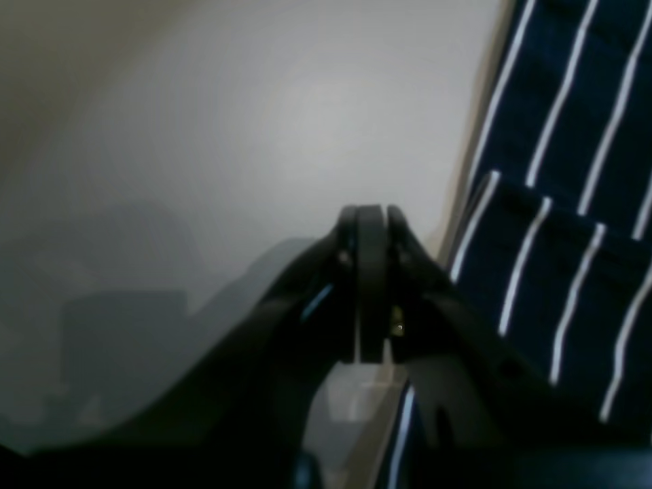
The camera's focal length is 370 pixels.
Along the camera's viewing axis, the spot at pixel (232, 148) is 6.4 in out.
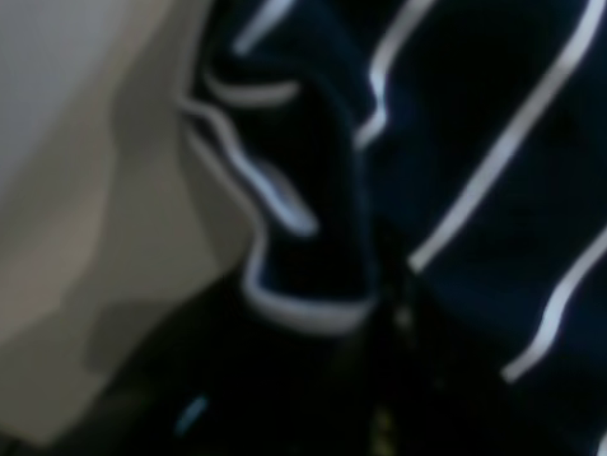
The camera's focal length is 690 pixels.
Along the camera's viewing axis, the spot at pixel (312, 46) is 4.3 in out.
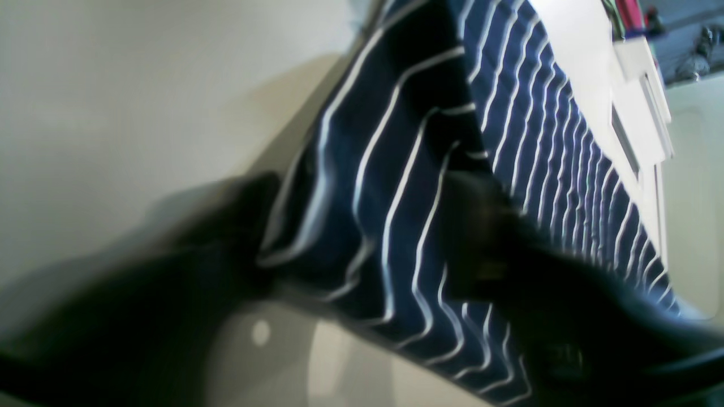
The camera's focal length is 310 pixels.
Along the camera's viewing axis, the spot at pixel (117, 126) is 3.3 in out.
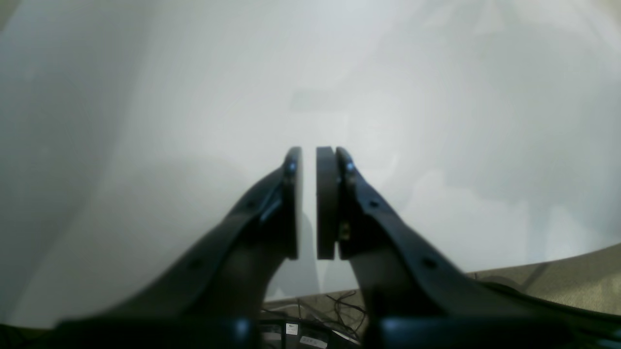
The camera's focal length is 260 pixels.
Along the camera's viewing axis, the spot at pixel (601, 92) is 6.7 in out.
